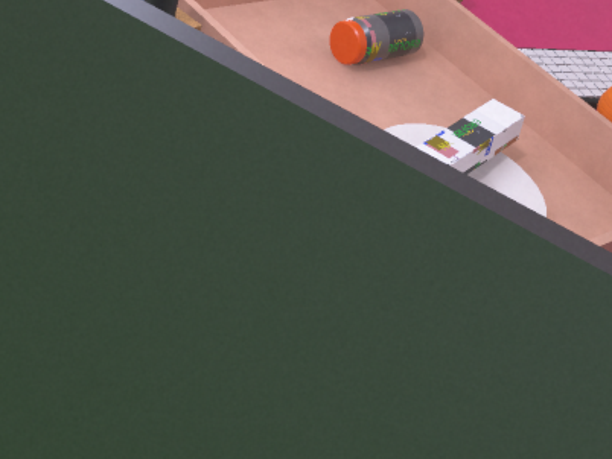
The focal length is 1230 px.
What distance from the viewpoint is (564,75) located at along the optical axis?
5.556 ft

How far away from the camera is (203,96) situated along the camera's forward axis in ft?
2.280

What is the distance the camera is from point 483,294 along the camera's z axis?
67.5 centimetres

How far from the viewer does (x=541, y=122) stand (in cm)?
156.4

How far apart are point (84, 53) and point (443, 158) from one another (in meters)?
0.696

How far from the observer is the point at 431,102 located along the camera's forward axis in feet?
5.093

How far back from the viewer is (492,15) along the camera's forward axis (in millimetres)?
1811

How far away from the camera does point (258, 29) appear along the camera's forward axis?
5.123 ft

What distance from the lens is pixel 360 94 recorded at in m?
1.513

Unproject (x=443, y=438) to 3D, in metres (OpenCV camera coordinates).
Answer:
(0.082, 0.124, 0.735)

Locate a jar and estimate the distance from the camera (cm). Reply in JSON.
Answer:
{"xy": [376, 37], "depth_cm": 153.5}

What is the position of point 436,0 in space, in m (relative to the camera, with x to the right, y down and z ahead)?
(0.175, -0.308, 1.645)
